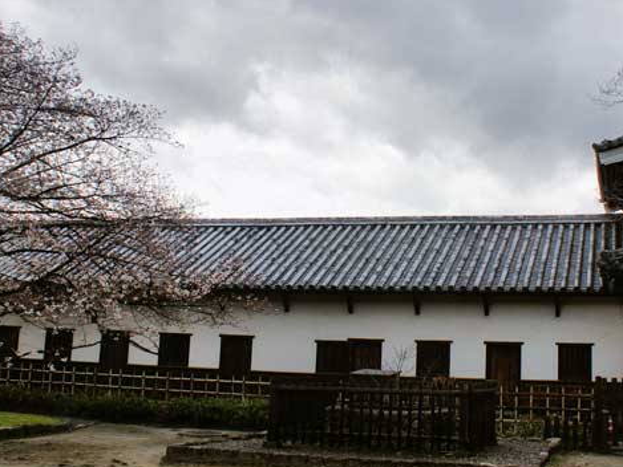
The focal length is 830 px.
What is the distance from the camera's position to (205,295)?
19.9m

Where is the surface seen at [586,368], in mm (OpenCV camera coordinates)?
(5974, 2941, 17714)

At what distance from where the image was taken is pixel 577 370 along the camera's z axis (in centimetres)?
1778

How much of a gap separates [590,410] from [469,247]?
7.12 meters

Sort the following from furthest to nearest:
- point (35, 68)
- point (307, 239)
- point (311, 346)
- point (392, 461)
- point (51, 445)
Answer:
1. point (307, 239)
2. point (311, 346)
3. point (35, 68)
4. point (51, 445)
5. point (392, 461)

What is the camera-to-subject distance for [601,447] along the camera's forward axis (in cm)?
1407

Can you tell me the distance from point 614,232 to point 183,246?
12.1 metres

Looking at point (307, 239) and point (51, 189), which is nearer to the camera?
point (51, 189)

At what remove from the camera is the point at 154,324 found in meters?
21.5

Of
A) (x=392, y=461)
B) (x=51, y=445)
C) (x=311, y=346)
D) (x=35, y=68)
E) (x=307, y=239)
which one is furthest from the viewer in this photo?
(x=307, y=239)

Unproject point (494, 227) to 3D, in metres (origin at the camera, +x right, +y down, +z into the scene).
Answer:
(5.09, -0.16, 22.71)

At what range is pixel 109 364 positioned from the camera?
21.6m

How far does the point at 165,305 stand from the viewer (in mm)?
20090

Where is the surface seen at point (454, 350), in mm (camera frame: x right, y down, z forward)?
(3256, 2664, 18734)

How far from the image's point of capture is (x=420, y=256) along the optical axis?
2094 cm

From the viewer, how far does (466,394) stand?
460 inches

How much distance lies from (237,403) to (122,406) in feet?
8.91

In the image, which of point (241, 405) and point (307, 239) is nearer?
point (241, 405)

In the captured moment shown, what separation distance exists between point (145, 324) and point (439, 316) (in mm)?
7516

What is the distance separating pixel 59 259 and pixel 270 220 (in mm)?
8386

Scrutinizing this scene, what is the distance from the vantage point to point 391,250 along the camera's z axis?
21729mm

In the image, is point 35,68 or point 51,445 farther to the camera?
point 35,68

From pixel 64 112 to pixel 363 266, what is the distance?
26.0 feet
